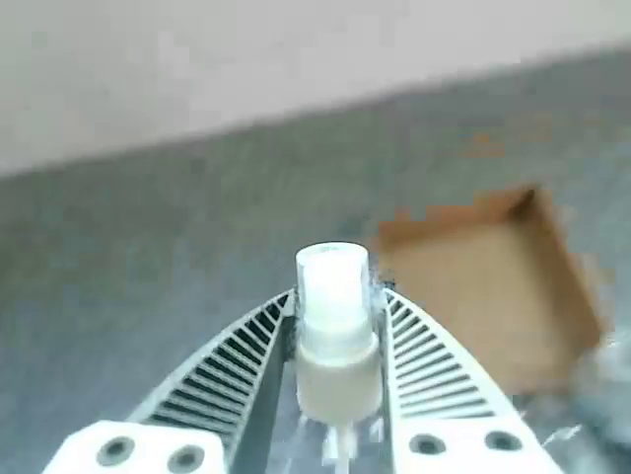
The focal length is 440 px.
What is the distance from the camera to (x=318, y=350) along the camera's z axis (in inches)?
4.67

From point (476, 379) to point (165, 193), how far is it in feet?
1.39

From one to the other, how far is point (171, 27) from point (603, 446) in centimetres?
47.8

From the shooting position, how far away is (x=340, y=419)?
124 mm

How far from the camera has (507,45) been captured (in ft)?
1.53

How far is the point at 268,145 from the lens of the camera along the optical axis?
471 mm

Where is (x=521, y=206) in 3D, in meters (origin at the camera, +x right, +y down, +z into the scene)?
(0.182, -0.026, 0.396)

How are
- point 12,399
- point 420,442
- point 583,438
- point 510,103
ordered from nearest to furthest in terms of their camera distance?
point 420,442
point 583,438
point 12,399
point 510,103

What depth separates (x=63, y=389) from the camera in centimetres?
38.2

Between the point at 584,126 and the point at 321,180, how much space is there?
0.25 meters

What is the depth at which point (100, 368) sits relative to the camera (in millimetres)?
386

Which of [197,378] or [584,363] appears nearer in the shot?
[197,378]

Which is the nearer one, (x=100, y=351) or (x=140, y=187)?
(x=100, y=351)

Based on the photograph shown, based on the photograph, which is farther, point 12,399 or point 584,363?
point 12,399

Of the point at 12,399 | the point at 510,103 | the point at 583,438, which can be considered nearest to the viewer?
the point at 583,438

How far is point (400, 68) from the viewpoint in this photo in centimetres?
47.3

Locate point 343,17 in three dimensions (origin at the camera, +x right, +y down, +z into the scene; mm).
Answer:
(26, -202, 413)

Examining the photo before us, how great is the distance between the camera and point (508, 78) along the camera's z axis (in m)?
0.46

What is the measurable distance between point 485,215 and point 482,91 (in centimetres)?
14.6

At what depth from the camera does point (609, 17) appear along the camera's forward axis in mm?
452

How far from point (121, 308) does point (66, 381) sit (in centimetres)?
7.4

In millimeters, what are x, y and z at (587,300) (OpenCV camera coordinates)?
(215, 51, 354)

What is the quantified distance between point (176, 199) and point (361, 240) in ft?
0.64
